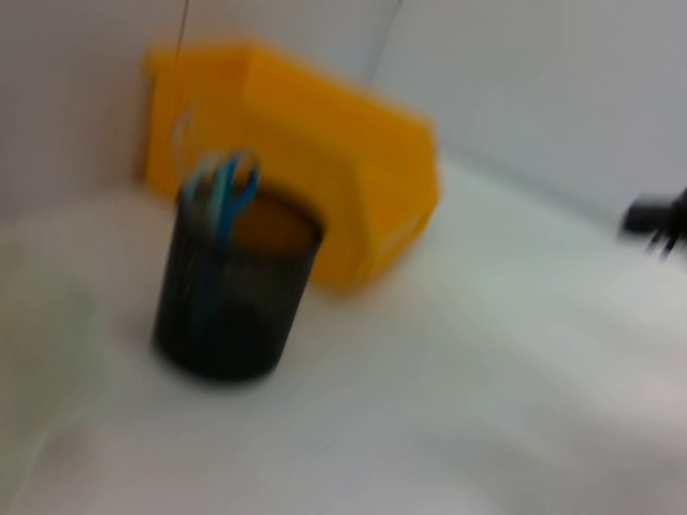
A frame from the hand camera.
Input: which of the spot at pixel 355,491 and the spot at pixel 555,356 does the camera see from farther away
1. the spot at pixel 355,491
2. the spot at pixel 555,356
Output: 2. the spot at pixel 555,356
Input: In this image, which is closer: the spot at pixel 620,71 or the spot at pixel 200,295?
1. the spot at pixel 620,71
2. the spot at pixel 200,295
Output: 2. the spot at pixel 200,295
Input: Tell me the distance from the viewpoint to the spot at pixel 569,460.
1. 5.2in
2. 16.5in
3. 9.3in
Output: 2. 16.5in
Input: what's the real distance the spot at pixel 555,356 to the spot at pixel 620,71
1. 15.6in
2. 8.2in
Output: 1. 15.6in
Input: From where this photo was taken, how far away is the spot at pixel 261,324?
1. 22.0in
2. 34.1in
3. 14.2in
Output: 3. 14.2in
